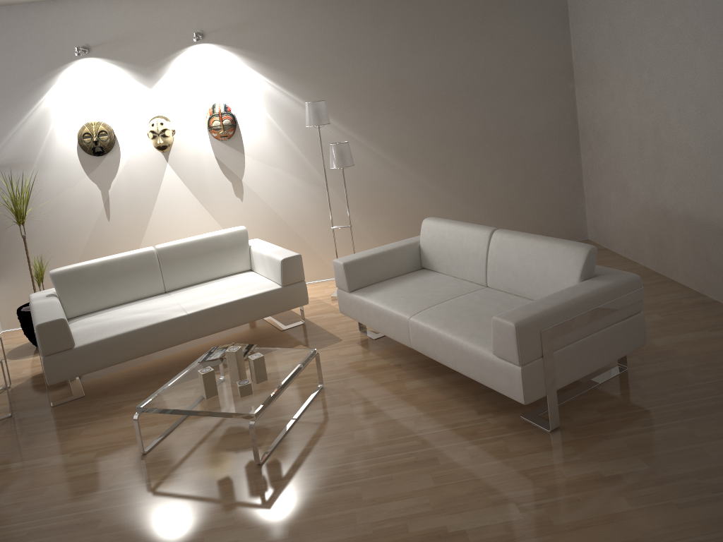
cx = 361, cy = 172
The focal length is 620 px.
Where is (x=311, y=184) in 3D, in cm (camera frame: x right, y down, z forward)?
(-46, 11, 566)

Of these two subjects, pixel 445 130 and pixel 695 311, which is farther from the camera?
pixel 445 130

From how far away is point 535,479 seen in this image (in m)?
2.58

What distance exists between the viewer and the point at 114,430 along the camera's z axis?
11.4 ft

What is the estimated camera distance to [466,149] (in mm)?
5766

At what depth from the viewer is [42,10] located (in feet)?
17.3

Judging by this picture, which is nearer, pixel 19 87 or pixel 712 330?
pixel 712 330

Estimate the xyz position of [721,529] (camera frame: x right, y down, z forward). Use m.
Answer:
(1.27, 1.26, 2.18)

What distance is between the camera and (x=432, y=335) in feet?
11.0

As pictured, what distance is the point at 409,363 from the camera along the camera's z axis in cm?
383

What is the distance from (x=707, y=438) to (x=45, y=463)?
3221 millimetres

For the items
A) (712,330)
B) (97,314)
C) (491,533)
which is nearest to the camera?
(491,533)

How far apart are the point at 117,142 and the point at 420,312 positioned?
130 inches

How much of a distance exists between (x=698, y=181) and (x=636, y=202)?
864 mm

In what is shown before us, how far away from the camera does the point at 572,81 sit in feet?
19.0

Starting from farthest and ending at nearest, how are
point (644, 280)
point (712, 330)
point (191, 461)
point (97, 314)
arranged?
point (644, 280)
point (97, 314)
point (712, 330)
point (191, 461)

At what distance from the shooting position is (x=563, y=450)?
9.02ft

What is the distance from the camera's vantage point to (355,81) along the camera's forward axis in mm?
5592

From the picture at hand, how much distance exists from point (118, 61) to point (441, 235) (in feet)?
10.5

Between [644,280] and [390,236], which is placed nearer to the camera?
[644,280]

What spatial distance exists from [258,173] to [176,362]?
1.87m

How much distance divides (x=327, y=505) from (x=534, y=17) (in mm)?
4531

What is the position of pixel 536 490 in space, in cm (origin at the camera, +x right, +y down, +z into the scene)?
(71, 129, 252)
